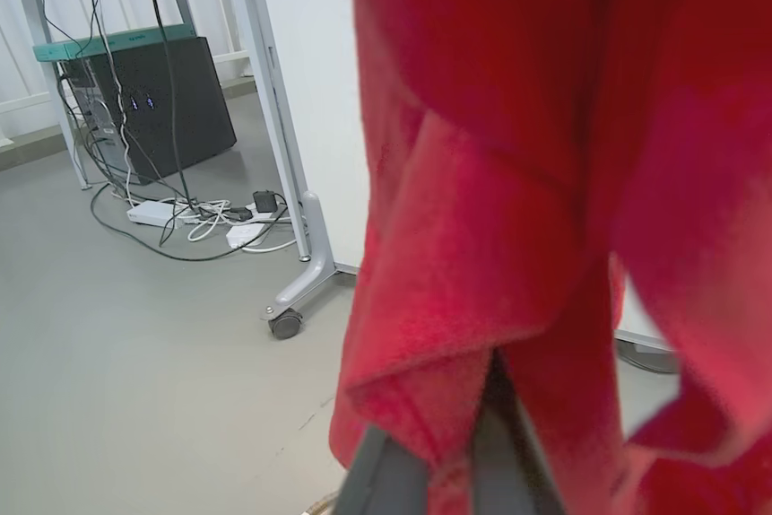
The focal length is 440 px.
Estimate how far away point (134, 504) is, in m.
0.61
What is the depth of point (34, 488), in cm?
62.6
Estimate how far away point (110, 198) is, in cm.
152.6
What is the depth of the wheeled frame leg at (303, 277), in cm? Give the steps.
Physical span ≈ 26.0 cm
Endpoints: (284, 338), (323, 219)
Span in the image = √((323 − 284)² + (338 − 219)²) = 125 px
Depth = focal length × physical span ÷ span in the image = 440 × 26.0 ÷ 125 = 91.5 cm
